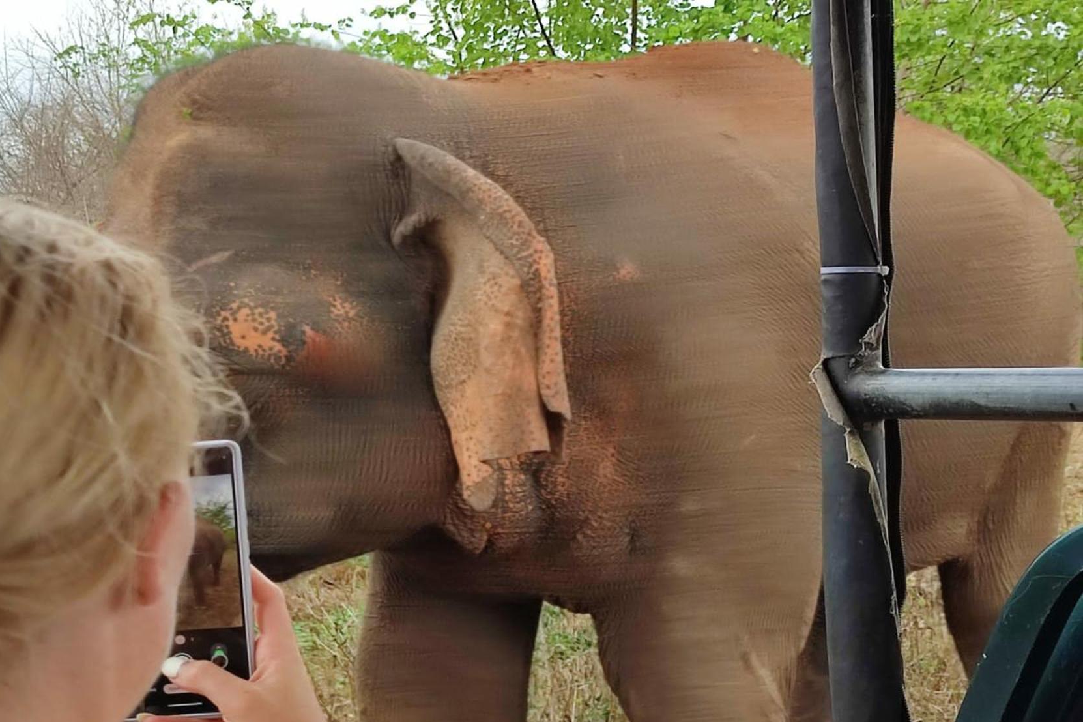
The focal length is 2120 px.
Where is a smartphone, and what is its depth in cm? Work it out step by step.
Location: (211, 582)
Opposite edges: (195, 715), (229, 441)
Apparent span = sqrt((229 - 195)**2 + (715 - 441)**2) = 276 px
True span ~ 15.5 cm
Distance from the camera = focal length * true span / apparent span = 2120 * 15.5 / 276 = 119.1 cm
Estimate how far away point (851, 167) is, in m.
1.280
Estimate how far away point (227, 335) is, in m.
1.765
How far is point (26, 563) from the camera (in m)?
0.914
